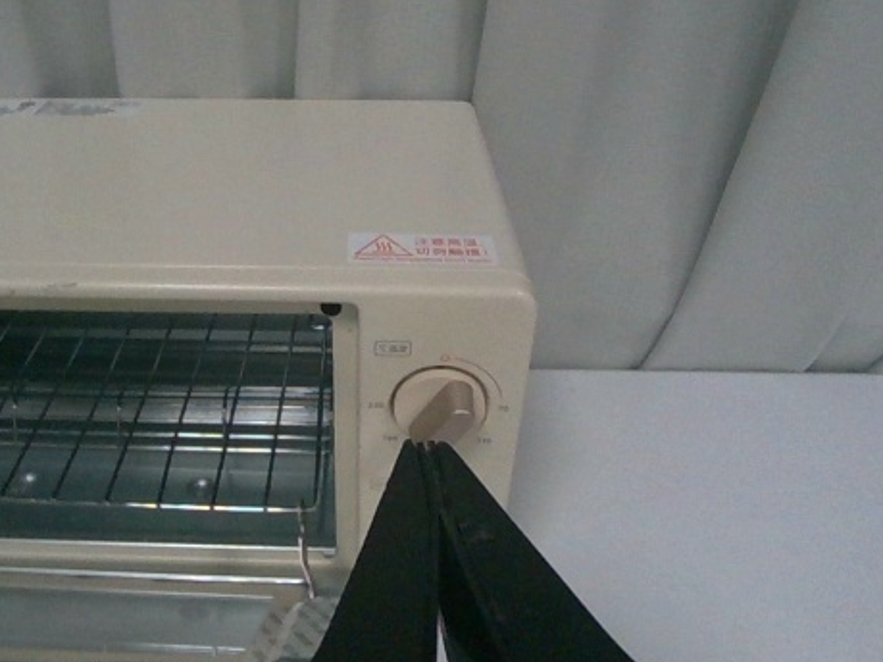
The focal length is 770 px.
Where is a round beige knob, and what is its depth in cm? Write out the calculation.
Pixel: (437, 401)
Endpoints: (393, 405), (485, 405)
Size in pixels = 485 - 393 = 92 px
Physical size ≈ 3.5 cm
Distance from the camera = focal length · physical size / size in pixels = 770 · 3.5 / 92 = 29.3 cm
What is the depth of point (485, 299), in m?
0.269
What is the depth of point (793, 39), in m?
0.387
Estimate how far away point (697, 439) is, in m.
0.497
